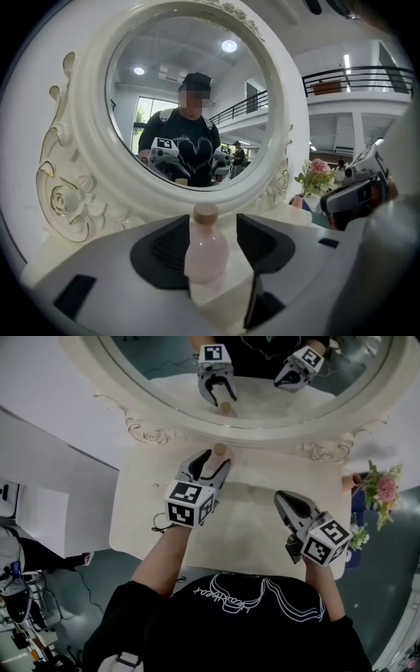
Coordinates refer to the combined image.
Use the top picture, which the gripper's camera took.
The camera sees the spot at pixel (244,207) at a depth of 0.21 metres.
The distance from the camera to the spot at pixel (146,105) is 4.41 metres.
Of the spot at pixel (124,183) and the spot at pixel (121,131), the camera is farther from the spot at pixel (121,131).
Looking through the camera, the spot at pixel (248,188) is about 0.21 metres away.
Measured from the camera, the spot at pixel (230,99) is 4.81 metres away.
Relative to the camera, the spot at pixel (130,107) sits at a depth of 4.01 metres.
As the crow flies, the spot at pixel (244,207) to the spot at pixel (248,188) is 0.04 metres.
